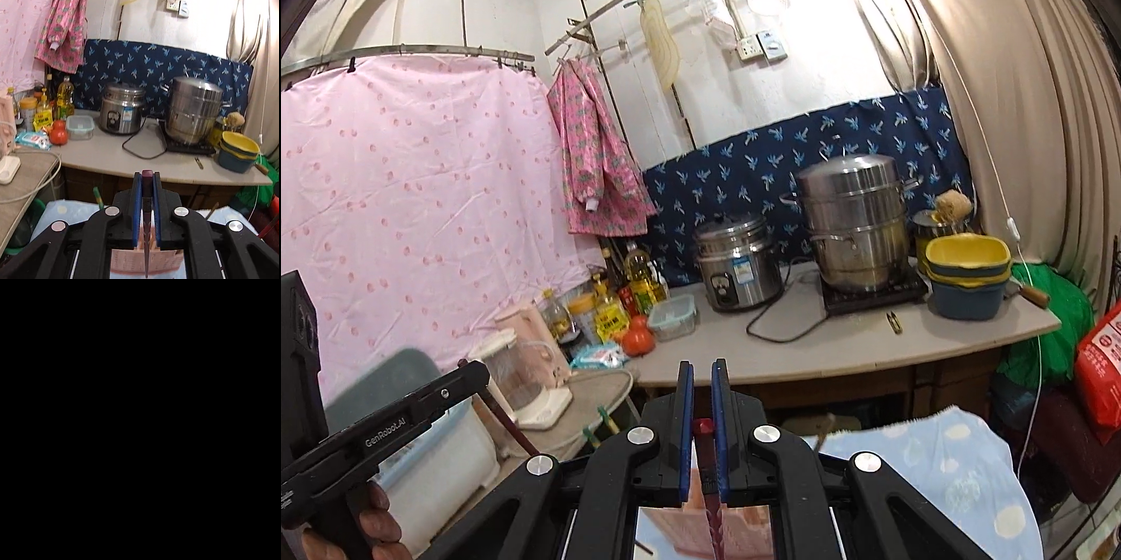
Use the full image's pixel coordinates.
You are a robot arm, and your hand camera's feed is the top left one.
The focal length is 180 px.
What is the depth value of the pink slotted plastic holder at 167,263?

0.333m

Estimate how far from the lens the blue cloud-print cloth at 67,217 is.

0.459m

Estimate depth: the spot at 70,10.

0.746m

